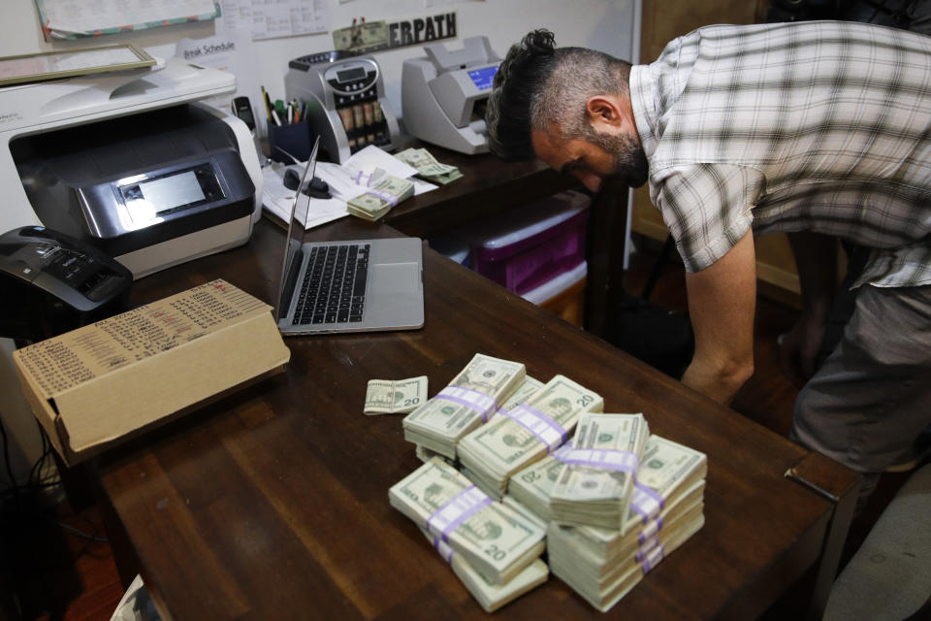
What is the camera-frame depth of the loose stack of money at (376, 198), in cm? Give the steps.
Edges: (355, 216), (408, 179)
True span across the view ≈ 15.4 cm
Span in pixels = sqrt((408 - 355)^2 + (216 - 179)^2) = 65 px
Focal length ≈ 690 px
Distance from the camera = focal length * true span / span in pixels = 690 * 15.4 / 65 = 163.5 cm
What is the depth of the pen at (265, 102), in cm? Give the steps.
Edges: (263, 85), (271, 122)
True span across the view ≈ 10.3 cm
Span in pixels = sqrt((271 - 263)^2 + (122 - 85)^2) = 38 px
Distance from the camera = focal length * true span / span in pixels = 690 * 10.3 / 38 = 187.0 cm
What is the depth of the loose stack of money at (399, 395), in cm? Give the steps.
Edges: (365, 398), (428, 394)
True span across the view ≈ 9.2 cm
Span in pixels = sqrt((428 - 365)^2 + (398 - 394)^2) = 63 px
Distance from the camera = focal length * true span / span in pixels = 690 * 9.2 / 63 = 100.8 cm
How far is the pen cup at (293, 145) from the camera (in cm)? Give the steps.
Edges: (267, 141), (314, 141)
True span across the view ≈ 12.5 cm
Span in pixels = 314 - 267 = 47 px
Distance from the camera = focal length * true span / span in pixels = 690 * 12.5 / 47 = 183.5 cm
